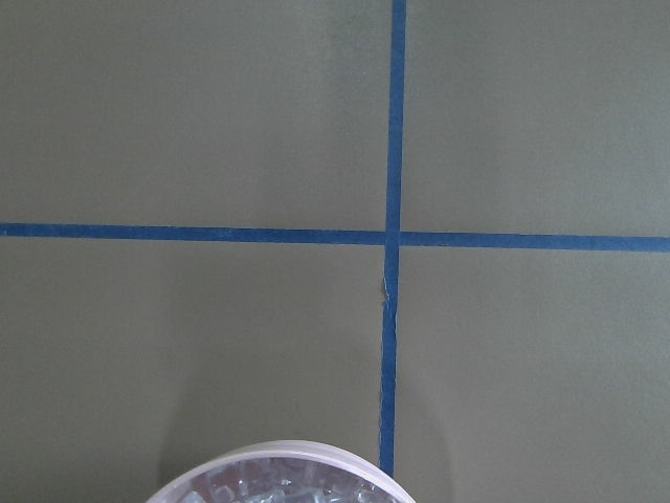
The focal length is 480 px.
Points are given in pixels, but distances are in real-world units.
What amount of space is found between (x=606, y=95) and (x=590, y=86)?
0.042 feet

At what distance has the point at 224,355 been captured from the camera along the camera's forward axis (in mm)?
352

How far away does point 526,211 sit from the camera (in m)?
0.342

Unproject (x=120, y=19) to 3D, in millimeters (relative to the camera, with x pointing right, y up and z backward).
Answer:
(-163, 175, -366)

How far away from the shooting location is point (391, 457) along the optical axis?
341mm

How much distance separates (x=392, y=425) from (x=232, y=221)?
0.186 meters

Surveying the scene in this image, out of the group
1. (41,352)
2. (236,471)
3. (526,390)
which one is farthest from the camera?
(41,352)

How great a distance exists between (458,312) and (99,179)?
28.1 centimetres

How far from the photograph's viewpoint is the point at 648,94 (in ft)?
1.116

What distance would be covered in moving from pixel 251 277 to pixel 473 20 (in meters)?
0.246

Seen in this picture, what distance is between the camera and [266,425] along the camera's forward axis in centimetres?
34.8

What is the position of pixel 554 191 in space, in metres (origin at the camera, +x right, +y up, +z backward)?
(0.154, 0.041, -0.342)

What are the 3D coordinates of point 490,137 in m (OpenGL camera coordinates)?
(0.110, 0.080, -0.346)

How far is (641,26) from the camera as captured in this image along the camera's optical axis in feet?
1.123

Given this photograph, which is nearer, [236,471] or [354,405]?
[236,471]

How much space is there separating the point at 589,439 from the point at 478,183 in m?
0.193

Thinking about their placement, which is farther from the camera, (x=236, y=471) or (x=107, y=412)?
(x=107, y=412)

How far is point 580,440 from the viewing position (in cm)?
33.4

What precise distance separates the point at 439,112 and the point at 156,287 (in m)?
0.242

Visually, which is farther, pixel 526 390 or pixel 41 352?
pixel 41 352

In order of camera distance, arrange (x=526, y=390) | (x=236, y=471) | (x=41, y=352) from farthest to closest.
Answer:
(x=41, y=352) → (x=526, y=390) → (x=236, y=471)

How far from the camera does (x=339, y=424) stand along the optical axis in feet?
1.130

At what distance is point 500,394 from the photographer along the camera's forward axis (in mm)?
339
